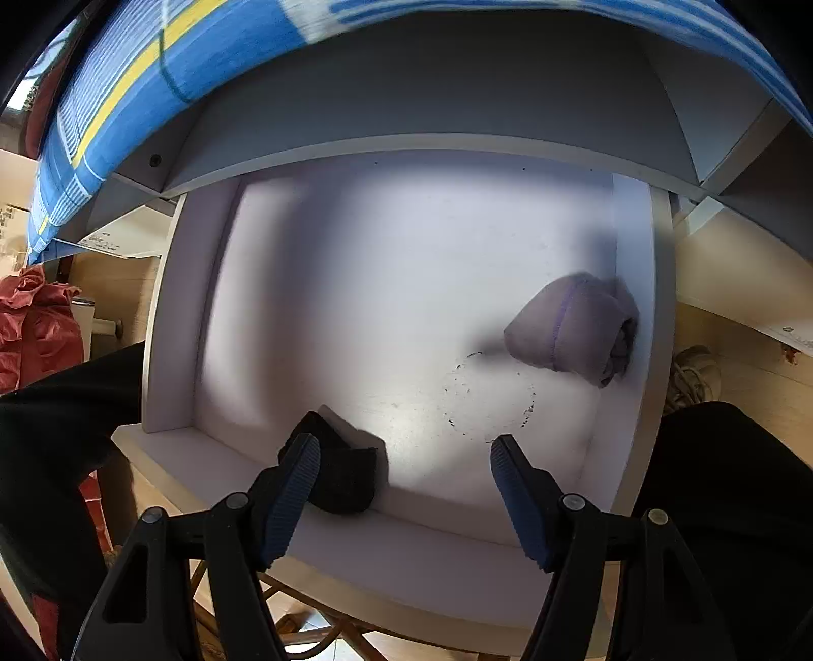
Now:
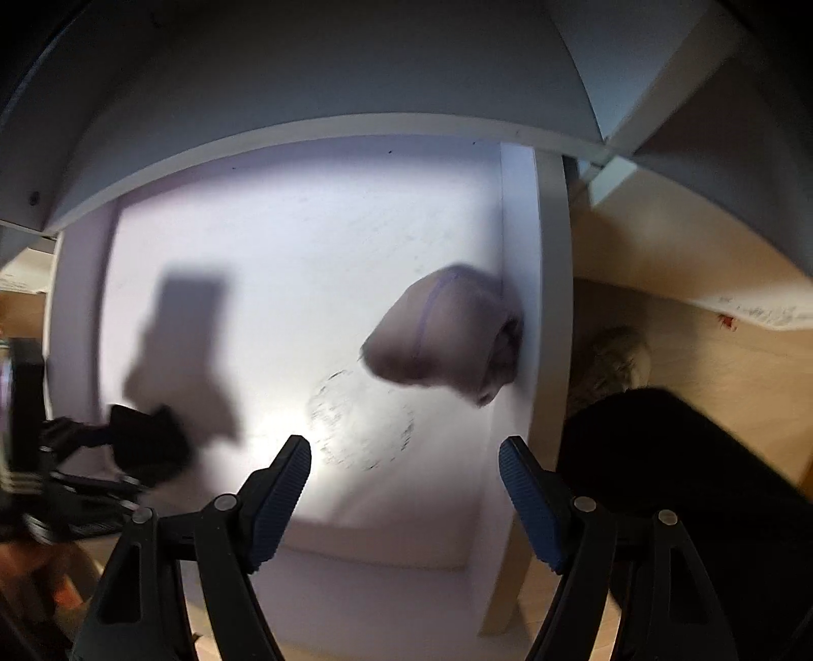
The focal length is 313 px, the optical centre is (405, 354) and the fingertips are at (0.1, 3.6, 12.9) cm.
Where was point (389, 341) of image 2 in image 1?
[529, 328]
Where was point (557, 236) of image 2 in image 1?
[665, 256]
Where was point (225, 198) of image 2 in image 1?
[363, 188]
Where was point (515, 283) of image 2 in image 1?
[629, 292]
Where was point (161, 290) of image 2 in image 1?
[290, 263]
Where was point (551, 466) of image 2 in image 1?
[648, 454]
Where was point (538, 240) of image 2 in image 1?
[653, 260]
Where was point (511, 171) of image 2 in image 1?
[624, 198]
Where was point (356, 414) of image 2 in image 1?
[485, 391]
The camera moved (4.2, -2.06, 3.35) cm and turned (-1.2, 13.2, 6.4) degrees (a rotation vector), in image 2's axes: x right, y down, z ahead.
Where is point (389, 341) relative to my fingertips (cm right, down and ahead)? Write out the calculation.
Same point in image 1: (529, 328)
Lens distortion: too large to triangulate
Estimated depth ≈ 18.8 cm
Right of the camera = (x − centre x) × depth ÷ focal length = (389 − 405) × 18.8 ÷ 313 = -1.0 cm
Down from the camera = (y − centre y) × depth ÷ focal length = (341 − 354) × 18.8 ÷ 313 = -0.8 cm
Offset = (right, down, depth) − fingertips = (-1.0, -0.8, 18.8) − (0.1, 3.6, 12.9) = (-1.1, -4.4, 5.9) cm
Between the fingers? no
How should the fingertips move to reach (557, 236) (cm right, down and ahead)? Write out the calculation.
Same point in image 1: (665, 256)
Lens distortion: too large to triangulate
Estimated depth ≈ 12.5 cm
Right of the camera ≈ 7.0 cm
Down from the camera ≈ -5.5 cm
Offset = (right, down, depth) − fingertips = (7.0, -5.5, 12.5) − (0.1, 3.6, 12.9) = (6.9, -9.1, -0.4) cm
Between the fingers? no
